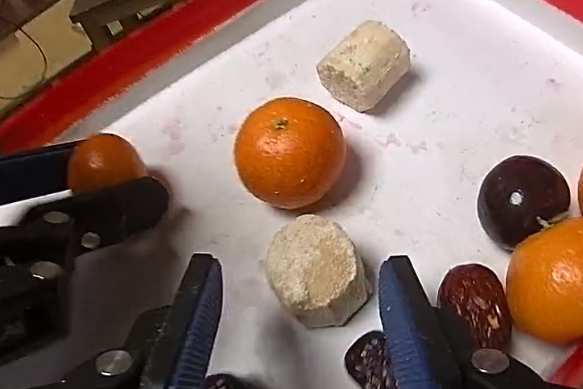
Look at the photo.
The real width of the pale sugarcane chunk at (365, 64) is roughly 3.4 centimeters.
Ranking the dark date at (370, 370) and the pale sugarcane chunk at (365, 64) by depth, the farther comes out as the pale sugarcane chunk.
